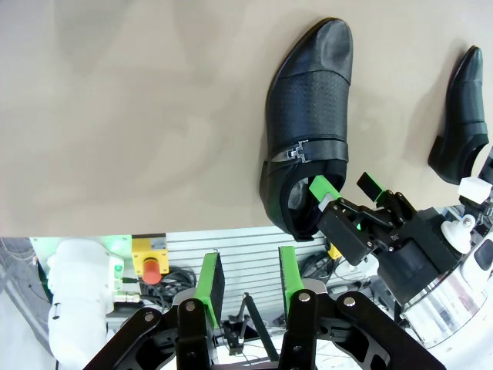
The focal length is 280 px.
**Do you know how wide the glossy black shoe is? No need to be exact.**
Side to side, the width of the glossy black shoe is about 98 mm.

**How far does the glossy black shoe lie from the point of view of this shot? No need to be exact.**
In camera coordinates, the glossy black shoe has a depth of 297 mm.

